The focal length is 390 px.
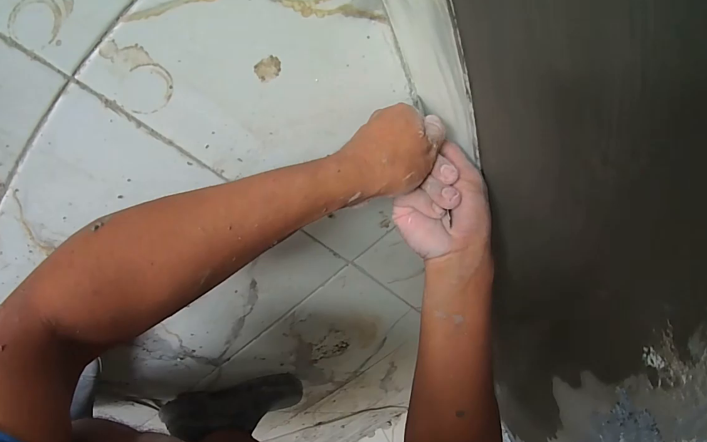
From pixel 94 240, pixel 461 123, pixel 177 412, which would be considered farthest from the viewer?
pixel 177 412

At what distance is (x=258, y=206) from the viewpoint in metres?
0.232

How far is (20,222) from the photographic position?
0.783 feet

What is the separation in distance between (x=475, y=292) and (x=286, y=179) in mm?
179

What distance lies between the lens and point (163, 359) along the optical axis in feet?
1.530

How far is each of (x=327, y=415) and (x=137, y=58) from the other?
1062 millimetres

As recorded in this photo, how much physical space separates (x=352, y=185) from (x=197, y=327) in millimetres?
322

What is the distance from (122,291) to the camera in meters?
0.184

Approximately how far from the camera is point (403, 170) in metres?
0.273

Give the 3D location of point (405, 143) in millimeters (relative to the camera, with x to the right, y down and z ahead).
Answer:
(38, -57, 277)

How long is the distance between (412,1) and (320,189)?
6.01 inches

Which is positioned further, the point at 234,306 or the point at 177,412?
the point at 177,412

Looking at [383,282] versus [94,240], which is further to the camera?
[383,282]

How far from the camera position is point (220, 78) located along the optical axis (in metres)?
0.265

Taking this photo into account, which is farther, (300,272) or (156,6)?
(300,272)

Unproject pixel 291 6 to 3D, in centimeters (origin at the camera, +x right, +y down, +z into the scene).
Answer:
(-4.1, -16.0, 25.2)

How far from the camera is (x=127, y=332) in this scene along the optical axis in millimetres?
199

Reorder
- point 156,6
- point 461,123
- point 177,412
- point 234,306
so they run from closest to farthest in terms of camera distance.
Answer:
point 156,6 < point 461,123 < point 234,306 < point 177,412

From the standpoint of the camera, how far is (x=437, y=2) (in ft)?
0.709

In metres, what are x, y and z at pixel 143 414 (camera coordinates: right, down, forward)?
(-0.374, 0.344, 0.554)

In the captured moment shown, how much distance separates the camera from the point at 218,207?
222mm

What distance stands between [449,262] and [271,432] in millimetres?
875

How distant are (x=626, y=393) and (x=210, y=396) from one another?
62.9 centimetres
